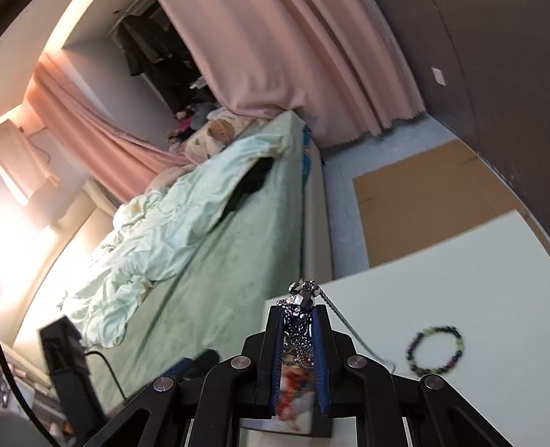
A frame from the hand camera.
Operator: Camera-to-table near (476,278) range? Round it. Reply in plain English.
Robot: 0.23 m or so.
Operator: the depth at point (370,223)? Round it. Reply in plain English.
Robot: Somewhere near 1.05 m.
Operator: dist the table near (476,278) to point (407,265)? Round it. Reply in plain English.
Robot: Around 0.10 m, point to point.
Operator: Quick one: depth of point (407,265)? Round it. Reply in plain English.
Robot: Close to 0.31 m.
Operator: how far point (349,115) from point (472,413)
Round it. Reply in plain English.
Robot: It comes to 1.67 m.
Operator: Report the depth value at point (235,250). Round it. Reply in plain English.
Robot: Looks like 0.63 m.
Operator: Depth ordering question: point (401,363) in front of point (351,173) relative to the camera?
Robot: yes
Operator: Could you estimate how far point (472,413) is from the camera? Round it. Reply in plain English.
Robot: Its depth is about 0.04 m.
